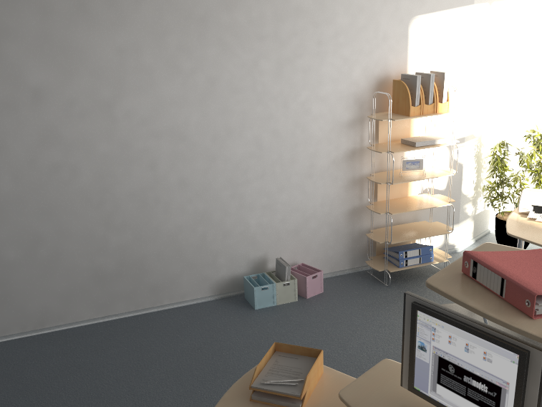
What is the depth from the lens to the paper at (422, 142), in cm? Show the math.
Edge pixels: (401, 142), (450, 139)
Physical size parallel to the image plane ≈ 39.6 cm
Size in the image = √((450 - 401)² + (142 - 139)²) = 49 px
Focal length ≈ 630 px
Distance from the camera = focal length × physical size / size in the image = 630 × 39.6 / 49 = 509.1 cm
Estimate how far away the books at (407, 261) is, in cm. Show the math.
Edge pixels: (388, 262), (433, 260)
Physical size parallel to the image plane ≈ 37.7 cm
Size in the image = √((433 - 388)² + (262 - 260)²) = 45 px
Distance from the camera = focal length × physical size / size in the image = 630 × 37.7 / 45 = 527.8 cm
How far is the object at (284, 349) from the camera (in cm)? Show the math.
Edge pixels: (256, 365), (321, 375)
Physical size parallel to the image plane ≈ 27.6 cm
Size in the image = √((321 - 256)² + (375 - 365)²) = 66 px
Distance from the camera = focal length × physical size / size in the image = 630 × 27.6 / 66 = 263.5 cm
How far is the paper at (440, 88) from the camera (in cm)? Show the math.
Edge pixels: (437, 71), (442, 102)
Physical size parallel to the image plane ≈ 25.4 cm
Size in the image = √((442 - 437)² + (102 - 71)²) = 31 px
Distance from the camera = focal length × physical size / size in the image = 630 × 25.4 / 31 = 516.2 cm
